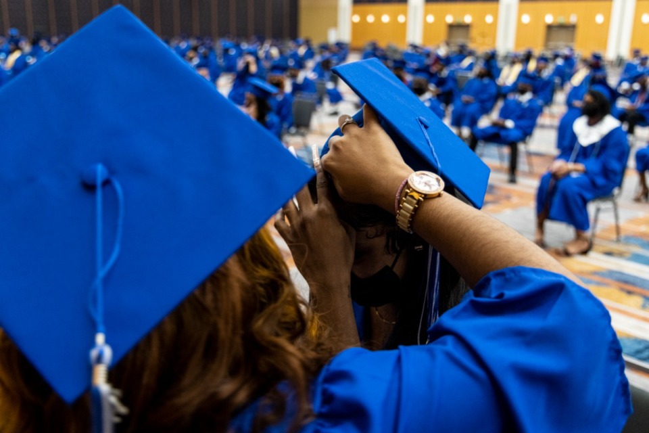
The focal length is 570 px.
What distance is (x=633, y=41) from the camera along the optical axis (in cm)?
2673

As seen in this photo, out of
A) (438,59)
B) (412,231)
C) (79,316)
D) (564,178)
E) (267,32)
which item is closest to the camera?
(79,316)

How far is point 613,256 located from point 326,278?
5031 mm

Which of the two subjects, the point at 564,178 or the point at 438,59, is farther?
the point at 438,59

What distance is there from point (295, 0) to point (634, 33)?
18.4 m

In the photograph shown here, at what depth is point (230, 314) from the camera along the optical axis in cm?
67

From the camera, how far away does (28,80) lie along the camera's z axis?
29.9 inches

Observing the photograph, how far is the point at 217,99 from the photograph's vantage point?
2.50ft

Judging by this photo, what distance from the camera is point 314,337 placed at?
0.83 m

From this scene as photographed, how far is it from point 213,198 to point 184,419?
26 centimetres

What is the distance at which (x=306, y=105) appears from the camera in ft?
26.5

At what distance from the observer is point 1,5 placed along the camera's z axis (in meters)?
25.8

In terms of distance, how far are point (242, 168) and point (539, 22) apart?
1269 inches

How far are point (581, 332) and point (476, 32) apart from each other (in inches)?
1300

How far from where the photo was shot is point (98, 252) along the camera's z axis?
675 millimetres

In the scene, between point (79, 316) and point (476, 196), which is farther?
point (476, 196)

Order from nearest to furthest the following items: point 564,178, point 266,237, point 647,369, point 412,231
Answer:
1. point 266,237
2. point 412,231
3. point 647,369
4. point 564,178

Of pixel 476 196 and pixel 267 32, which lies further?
pixel 267 32

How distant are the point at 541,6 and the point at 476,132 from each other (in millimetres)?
24440

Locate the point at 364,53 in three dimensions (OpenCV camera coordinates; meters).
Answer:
(1.51, -6.09, 21.52)

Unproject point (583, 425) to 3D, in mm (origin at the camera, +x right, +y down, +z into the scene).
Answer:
(326, 263, 725)

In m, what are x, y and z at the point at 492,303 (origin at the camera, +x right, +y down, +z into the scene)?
(0.22, 0.11, 0.75)

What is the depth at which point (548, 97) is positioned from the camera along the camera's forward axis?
13211 mm
